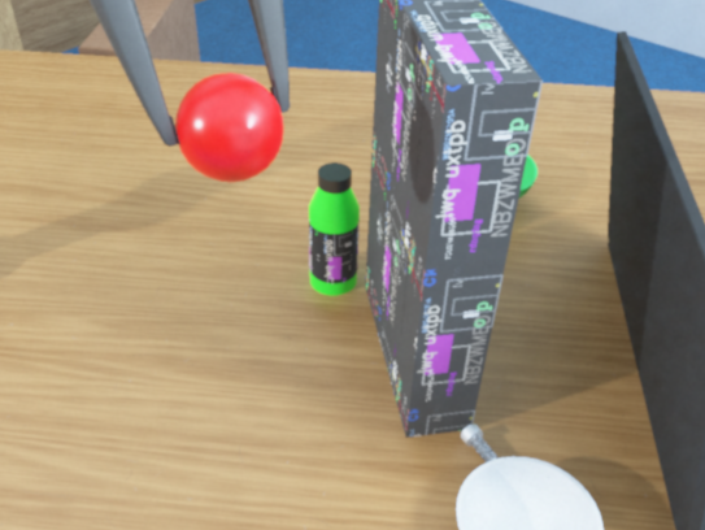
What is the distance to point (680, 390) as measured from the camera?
496 mm

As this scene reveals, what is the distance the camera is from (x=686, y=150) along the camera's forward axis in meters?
0.94

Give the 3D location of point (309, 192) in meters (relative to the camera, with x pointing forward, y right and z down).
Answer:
(0.853, -0.048, -0.081)

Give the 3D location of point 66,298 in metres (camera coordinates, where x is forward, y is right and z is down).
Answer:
(0.709, -0.269, 0.031)

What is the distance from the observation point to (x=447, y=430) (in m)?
0.60

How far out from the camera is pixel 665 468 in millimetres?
564

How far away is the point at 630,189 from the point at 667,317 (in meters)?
0.15

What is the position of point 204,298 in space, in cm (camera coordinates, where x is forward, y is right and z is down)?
(71.4, -14.0, 3.2)

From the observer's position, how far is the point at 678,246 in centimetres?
47.8

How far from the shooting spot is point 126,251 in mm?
765

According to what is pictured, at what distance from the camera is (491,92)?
40.9 centimetres

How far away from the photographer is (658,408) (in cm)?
57.4

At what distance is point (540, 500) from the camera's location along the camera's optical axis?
1.787 feet
